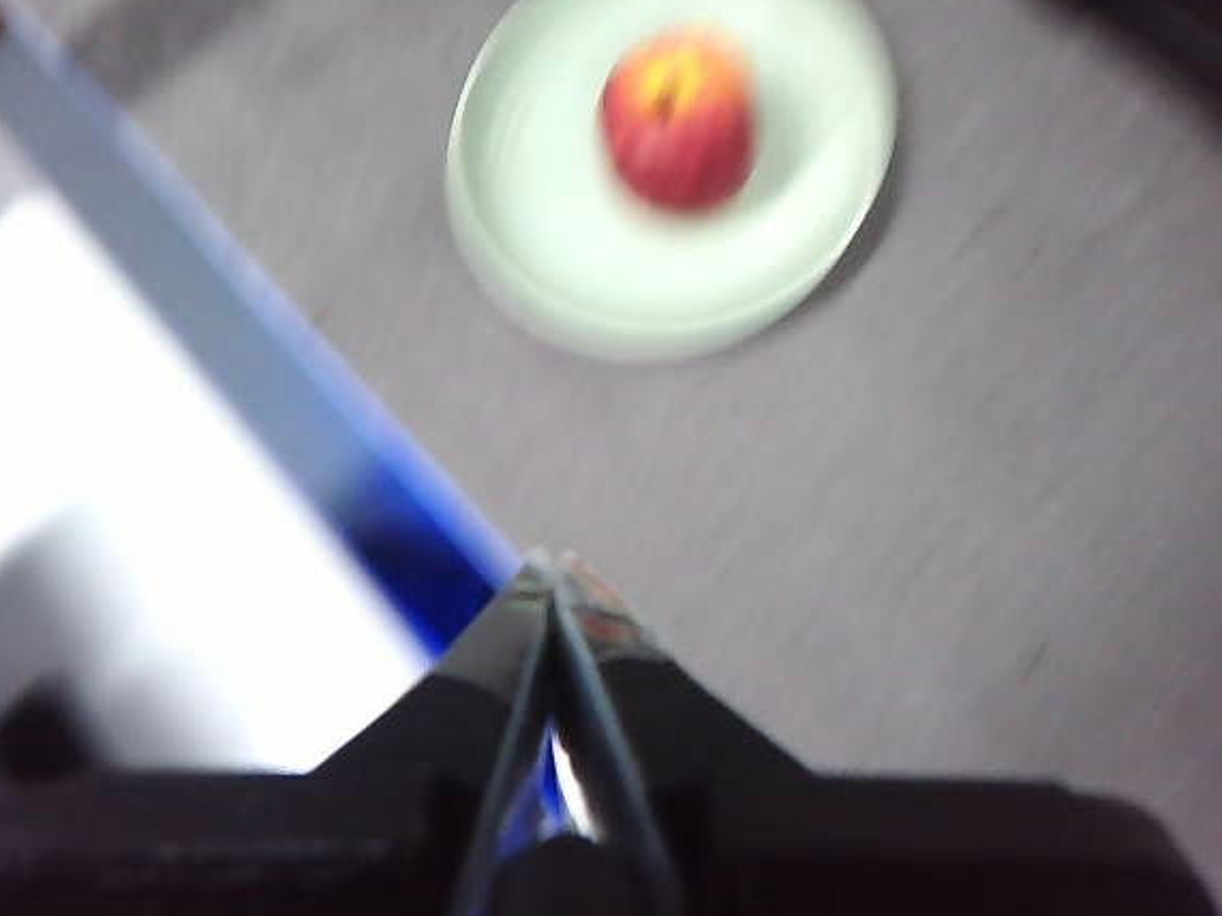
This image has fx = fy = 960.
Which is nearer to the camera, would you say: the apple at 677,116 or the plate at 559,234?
the apple

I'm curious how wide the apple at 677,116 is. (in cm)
6.2 cm

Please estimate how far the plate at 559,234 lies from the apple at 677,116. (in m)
0.091 m

